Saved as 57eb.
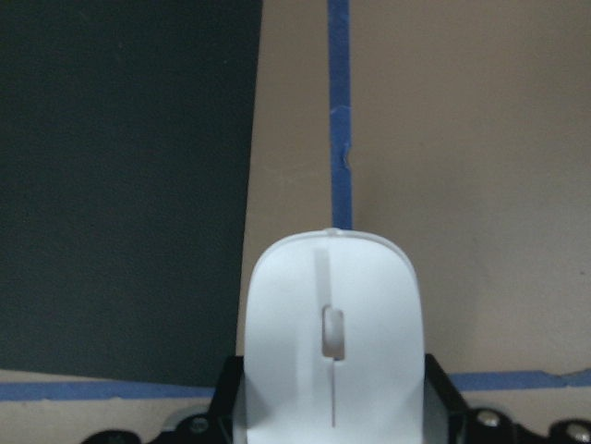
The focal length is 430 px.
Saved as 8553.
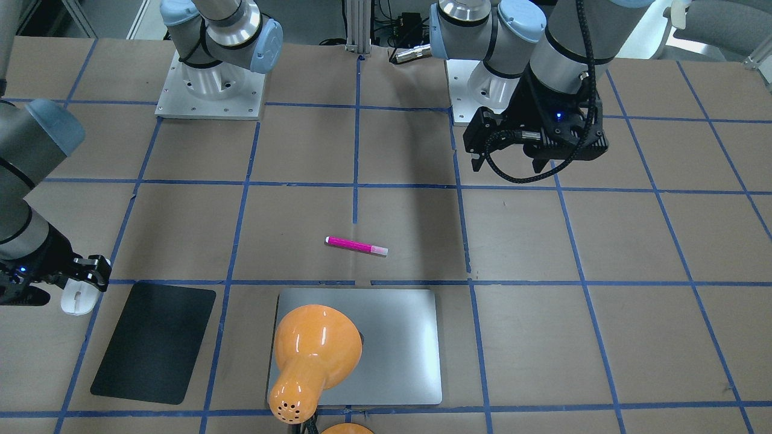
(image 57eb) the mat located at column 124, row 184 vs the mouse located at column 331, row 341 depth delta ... 0.069 m
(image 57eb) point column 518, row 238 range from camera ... 0.214 m
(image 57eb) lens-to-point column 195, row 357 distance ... 0.215 m
